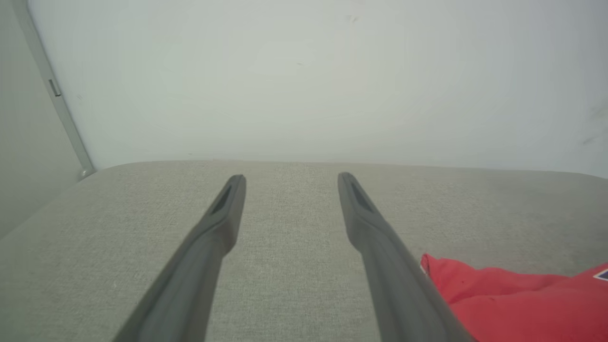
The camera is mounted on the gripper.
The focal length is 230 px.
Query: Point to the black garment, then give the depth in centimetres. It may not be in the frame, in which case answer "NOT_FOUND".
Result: NOT_FOUND
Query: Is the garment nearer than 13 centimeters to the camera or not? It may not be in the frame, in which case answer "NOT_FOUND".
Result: No.
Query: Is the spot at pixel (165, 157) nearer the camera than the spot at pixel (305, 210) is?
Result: No.
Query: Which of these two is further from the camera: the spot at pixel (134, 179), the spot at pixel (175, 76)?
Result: The spot at pixel (175, 76).
